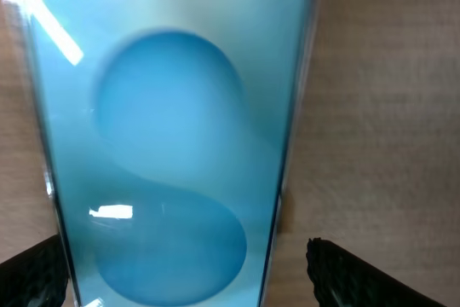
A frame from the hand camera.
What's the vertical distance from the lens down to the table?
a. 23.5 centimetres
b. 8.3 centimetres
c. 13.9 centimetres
b
